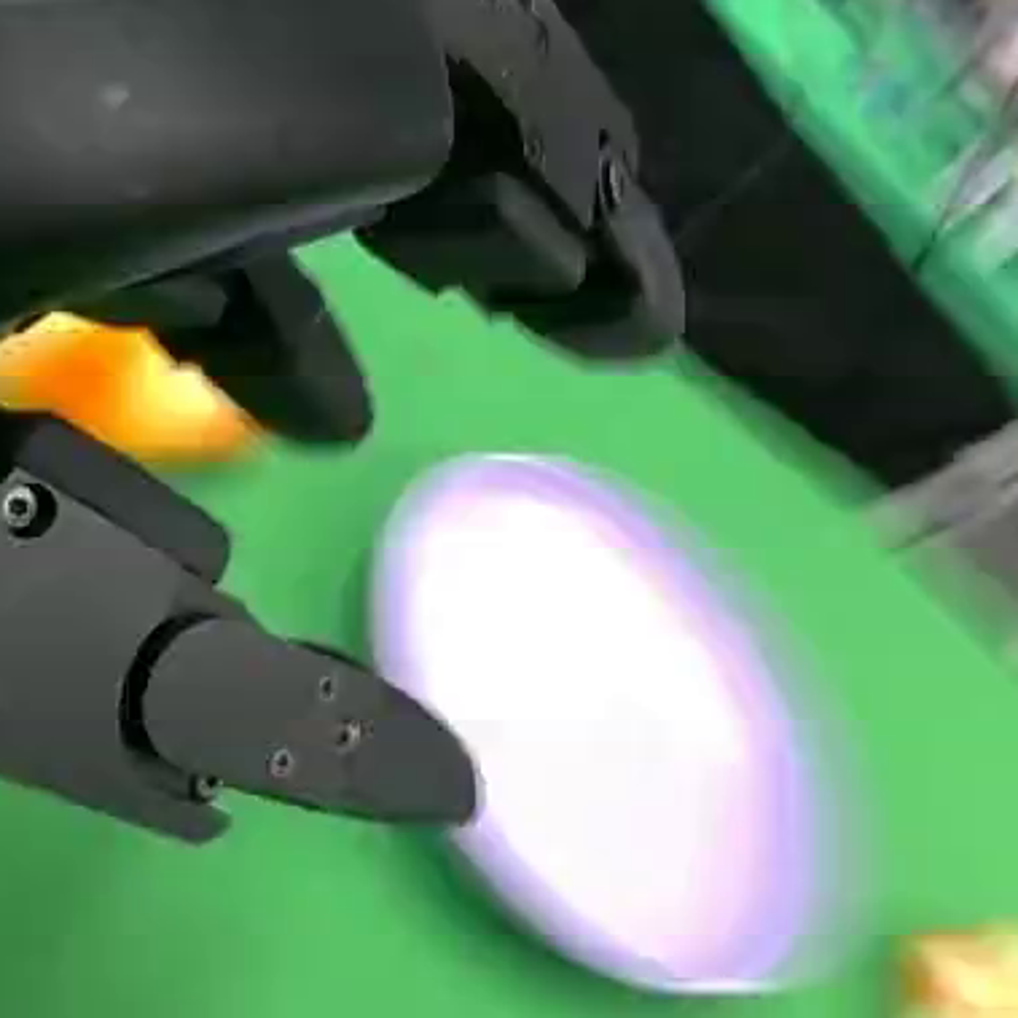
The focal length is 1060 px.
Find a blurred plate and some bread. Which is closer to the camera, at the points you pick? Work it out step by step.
Blurred plate: at (608, 734), depth ≈ 36.5 cm
Bread: at (98, 388), depth ≈ 29.2 cm
Depths: 29.2 < 36.5
Closer: bread
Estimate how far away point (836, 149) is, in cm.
88.7
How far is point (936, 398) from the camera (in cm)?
97.3
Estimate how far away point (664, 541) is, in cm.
42.7
